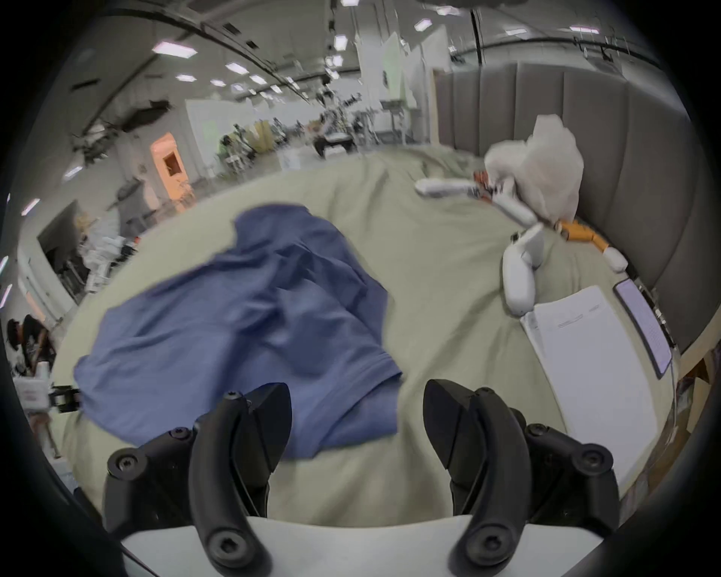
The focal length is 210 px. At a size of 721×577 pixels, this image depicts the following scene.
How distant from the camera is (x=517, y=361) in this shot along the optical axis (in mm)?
144

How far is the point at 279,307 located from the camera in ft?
0.681

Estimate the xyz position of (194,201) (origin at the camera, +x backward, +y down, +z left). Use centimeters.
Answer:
(-360.8, -198.9, 376.1)

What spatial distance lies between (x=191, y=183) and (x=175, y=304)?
7.489 m

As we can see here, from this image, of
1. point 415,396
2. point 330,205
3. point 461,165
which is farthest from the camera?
point 461,165

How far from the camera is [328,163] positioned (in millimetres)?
722

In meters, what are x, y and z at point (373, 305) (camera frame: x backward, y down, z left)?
(-0.208, 0.016, -0.013)

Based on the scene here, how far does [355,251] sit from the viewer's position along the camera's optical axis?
10.99 inches

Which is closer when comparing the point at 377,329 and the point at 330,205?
the point at 377,329

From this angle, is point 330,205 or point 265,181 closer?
point 330,205

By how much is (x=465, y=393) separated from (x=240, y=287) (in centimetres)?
26.6

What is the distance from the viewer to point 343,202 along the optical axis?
402 millimetres

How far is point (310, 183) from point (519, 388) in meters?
0.631

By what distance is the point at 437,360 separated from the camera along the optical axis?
6.34 inches

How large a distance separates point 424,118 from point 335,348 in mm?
3679

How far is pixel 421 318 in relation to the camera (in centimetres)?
19.2

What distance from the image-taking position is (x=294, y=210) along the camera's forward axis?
0.350 m

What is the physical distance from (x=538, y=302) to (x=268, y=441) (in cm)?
26.3

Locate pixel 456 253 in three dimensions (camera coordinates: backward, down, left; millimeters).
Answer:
(-251, -46, -120)

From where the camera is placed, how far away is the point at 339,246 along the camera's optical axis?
0.881 feet

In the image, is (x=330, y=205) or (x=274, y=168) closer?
(x=330, y=205)

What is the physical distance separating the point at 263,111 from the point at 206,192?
3036 mm

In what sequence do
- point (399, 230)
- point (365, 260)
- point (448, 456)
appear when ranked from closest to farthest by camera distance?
point (448, 456), point (365, 260), point (399, 230)
